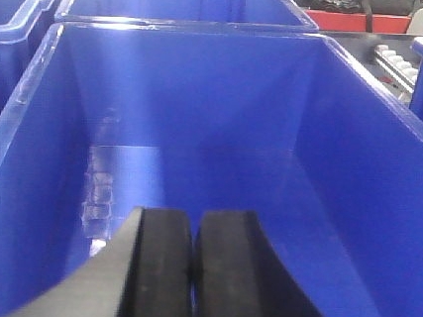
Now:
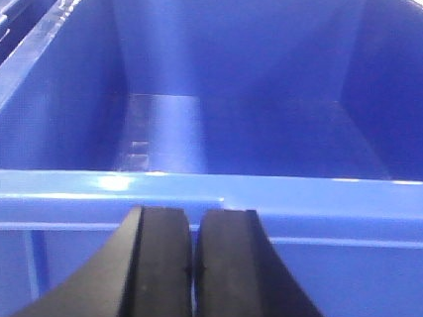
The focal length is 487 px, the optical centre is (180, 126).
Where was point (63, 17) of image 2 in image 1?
[21, 114]
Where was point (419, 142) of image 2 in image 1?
[362, 212]
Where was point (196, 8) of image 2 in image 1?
[156, 66]
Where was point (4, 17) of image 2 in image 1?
out of view
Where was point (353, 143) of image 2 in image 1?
[305, 199]
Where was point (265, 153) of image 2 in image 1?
hidden
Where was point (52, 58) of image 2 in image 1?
[9, 166]
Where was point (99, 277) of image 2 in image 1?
on the gripper
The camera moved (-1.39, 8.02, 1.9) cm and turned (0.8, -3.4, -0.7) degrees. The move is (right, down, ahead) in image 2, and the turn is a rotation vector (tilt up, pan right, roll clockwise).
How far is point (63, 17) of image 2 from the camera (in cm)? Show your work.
Same point in image 1: (21, 114)
Lens distortion: small
Corrected for the turn = (21, 114) rotated by (-0.8, 3.4, 0.7) degrees = (53, 119)
Parallax in y = 119 − 17 = 102 px
Pixels from centre = 119 − 126 = -7 px
Depth = (focal length × move down − pixels from centre × move ahead) ÷ parallax = (487 × 8.02 − (-7) × 1.9) ÷ 102 = (3905.74 − (-13.3)) ÷ 102 = 3919.04 ÷ 102 = 38.4 cm
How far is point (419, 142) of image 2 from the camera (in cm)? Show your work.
Same point in image 1: (362, 212)
Lens distortion: small
Corrected for the turn = (362, 212) rotated by (-0.8, 3.4, 0.7) degrees = (395, 224)
Parallax in y = 224 − 142 = 82 px
Pixels from centre = 224 − 126 = 98 px
Depth = (focal length × move down − pixels from centre × move ahead) ÷ parallax = (487 × 8.02 − 98 × 1.9) ÷ 82 = (3905.74 − 186.2) ÷ 82 = 3719.54 ÷ 82 = 45.4 cm
